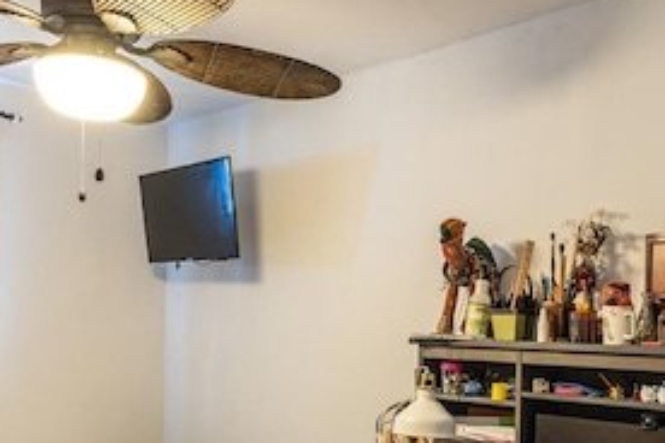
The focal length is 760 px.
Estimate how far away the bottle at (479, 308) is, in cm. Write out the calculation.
Edge pixels: (480, 278), (476, 337)
Real size ~ 19.8 cm
Size in pixels = sqrt((480 - 476)**2 + (337 - 278)**2) = 59 px
Distance = focal length * real size / size in pixels = 760 * 19.8 / 59 = 255.1 cm
